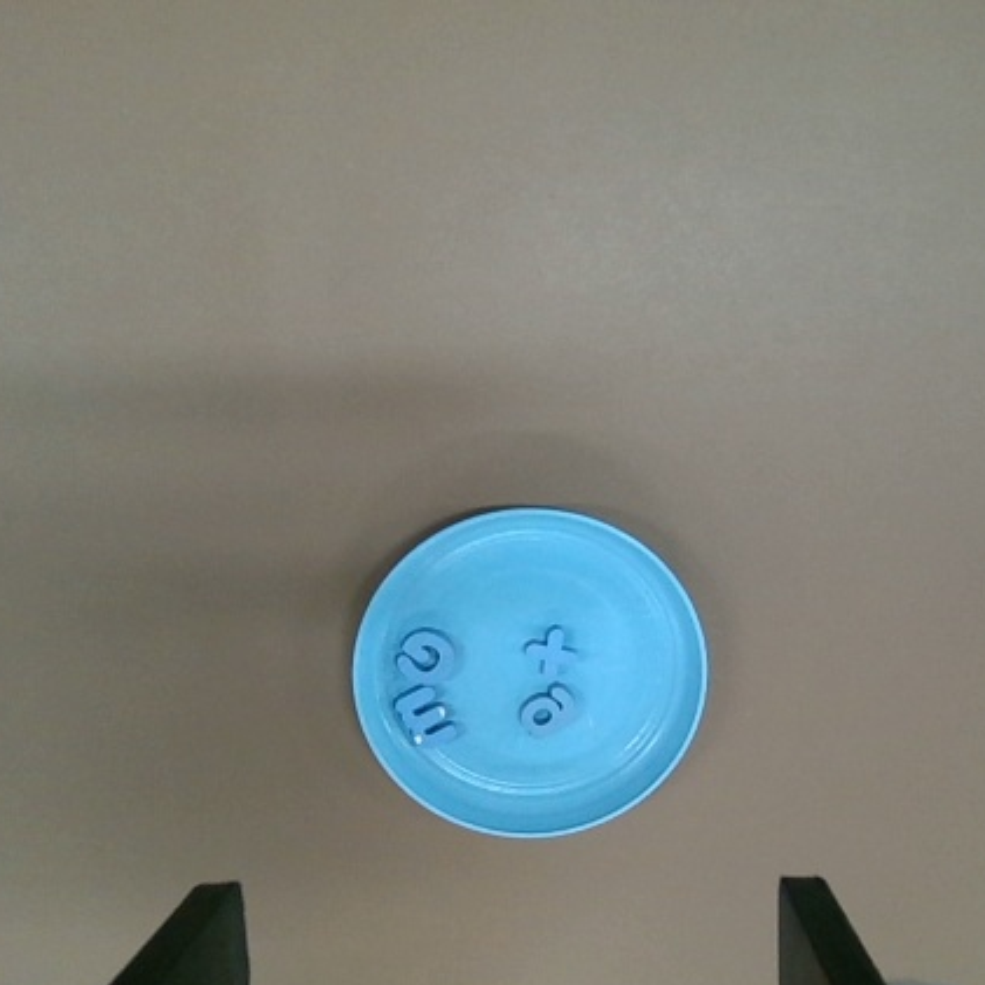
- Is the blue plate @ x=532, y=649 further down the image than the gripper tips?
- No.
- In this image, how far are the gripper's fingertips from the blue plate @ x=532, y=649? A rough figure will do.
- Something like 0.36 m.
